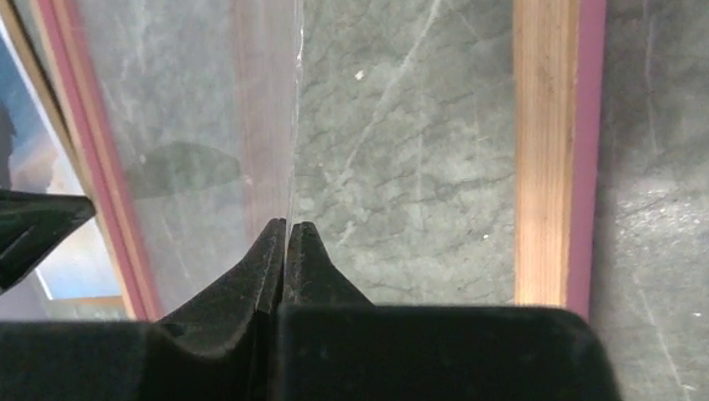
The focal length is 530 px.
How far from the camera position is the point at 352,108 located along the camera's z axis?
0.204 meters

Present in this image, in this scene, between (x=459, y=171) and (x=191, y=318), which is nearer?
(x=191, y=318)

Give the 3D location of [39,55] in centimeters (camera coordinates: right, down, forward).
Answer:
(-24.7, -11.3, 39.0)

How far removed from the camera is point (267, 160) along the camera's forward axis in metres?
0.252

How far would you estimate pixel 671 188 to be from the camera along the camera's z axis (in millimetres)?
145

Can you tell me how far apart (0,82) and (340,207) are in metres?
0.412

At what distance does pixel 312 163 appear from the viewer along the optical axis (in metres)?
0.232

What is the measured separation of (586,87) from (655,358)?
8.6cm

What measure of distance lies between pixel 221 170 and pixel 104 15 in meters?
0.123

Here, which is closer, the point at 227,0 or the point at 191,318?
the point at 191,318

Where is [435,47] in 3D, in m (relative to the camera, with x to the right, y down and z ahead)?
(0.026, -0.050, 0.171)

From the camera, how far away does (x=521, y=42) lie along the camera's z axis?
15.1 centimetres

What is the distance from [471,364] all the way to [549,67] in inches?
5.03

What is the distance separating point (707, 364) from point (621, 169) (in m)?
0.061

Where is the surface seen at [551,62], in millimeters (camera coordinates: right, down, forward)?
(52, -37, 143)

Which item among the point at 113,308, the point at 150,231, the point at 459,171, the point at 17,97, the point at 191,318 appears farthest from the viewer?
the point at 113,308

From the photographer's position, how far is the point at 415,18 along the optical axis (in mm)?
171

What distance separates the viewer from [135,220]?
1.251 feet

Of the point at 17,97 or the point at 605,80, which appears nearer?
the point at 605,80

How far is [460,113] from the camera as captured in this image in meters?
0.176

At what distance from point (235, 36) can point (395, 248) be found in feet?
0.385

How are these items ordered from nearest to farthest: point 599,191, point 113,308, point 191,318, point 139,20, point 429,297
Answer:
point 191,318
point 599,191
point 429,297
point 139,20
point 113,308

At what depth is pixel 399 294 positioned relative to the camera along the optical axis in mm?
230
